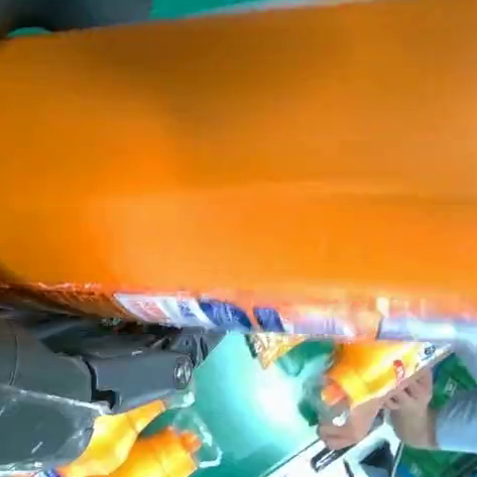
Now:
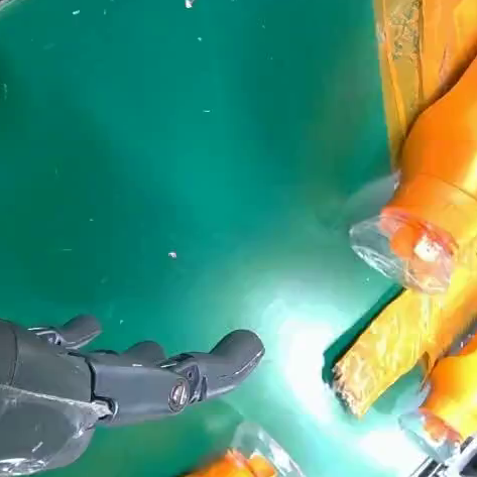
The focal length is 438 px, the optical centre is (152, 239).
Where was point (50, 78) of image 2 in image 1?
out of view
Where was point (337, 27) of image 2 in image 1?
out of view
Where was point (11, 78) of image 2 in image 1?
out of view
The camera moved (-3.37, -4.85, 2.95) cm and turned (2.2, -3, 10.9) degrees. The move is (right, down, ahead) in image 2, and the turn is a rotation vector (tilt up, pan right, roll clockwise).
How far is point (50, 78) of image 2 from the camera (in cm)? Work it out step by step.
Match in image 1: out of view, so can't triangulate
Depth ~ 16.1 cm
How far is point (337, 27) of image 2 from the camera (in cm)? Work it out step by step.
Match in image 1: out of view, so can't triangulate
Depth ~ 22.0 cm
